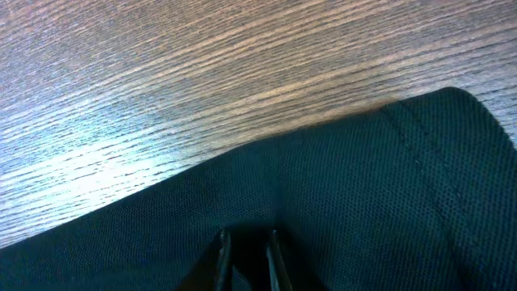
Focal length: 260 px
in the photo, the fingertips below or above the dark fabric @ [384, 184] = below
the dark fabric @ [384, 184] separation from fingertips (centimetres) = 4.8
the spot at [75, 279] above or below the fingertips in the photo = below
